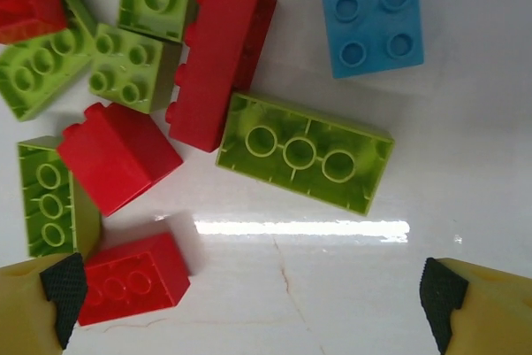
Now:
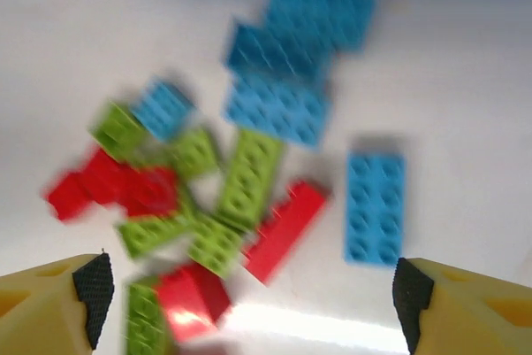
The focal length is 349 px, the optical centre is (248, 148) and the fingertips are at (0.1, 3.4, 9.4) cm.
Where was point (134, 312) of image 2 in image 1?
[33, 183]
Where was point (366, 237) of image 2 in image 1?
[361, 30]
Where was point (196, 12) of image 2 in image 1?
out of view
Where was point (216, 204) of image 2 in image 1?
[122, 6]
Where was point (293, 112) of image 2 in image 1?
out of view
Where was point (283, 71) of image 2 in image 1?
out of view
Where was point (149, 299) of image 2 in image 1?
[51, 164]
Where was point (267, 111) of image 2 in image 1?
out of view
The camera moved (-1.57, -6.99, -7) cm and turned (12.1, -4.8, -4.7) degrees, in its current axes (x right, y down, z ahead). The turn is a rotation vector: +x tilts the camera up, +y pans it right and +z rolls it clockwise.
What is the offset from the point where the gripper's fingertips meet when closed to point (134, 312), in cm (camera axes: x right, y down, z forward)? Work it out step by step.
Same point in image 1: (33, 183)
Lens distortion: small
Corrected for the turn = (33, 183) rotated by (-12.1, 4.8, 4.7) degrees = (59, 240)
Disparity in x = 59 - 134 = -75 px
Pixels from centre = 59 - 248 = -189 px
Depth = (focal length * move right - pixels from centre * move ahead) / disparity = (349 * (-1.57) - (-189) * (-7)) / (-75) = (-547.93 - 1323) / (-75) = -1870.93 / (-75) = 24.9 cm
Right of the camera = (x - centre x) * depth / focal length = (134 - 248) * 24.9 / 349 = -8.1 cm
Down from the camera = (y - centre y) * depth / focal length = (312 - 148) * 24.9 / 349 = 11.7 cm
From the fingertips = (right, down, depth) - fingertips = (-8.1, 11.7, 24.9) - (0.1, 3.4, 9.4) = (-8.2, 8.3, 15.5) cm
Between the fingers? no
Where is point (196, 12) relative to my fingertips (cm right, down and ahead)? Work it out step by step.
Same point in image 1: out of view, so can't triangulate
Depth ~ 25.3 cm
Right of the camera = (x - centre x) * depth / focal length = (196 - 248) * 25.3 / 349 = -3.8 cm
Down from the camera = (y - centre y) * depth / focal length = (12 - 148) * 25.3 / 349 = -9.9 cm
From the fingertips = (right, down, depth) - fingertips = (-3.8, -9.9, 25.3) - (0.1, 3.4, 9.4) = (-3.9, -13.3, 15.9) cm
Between the fingers? no
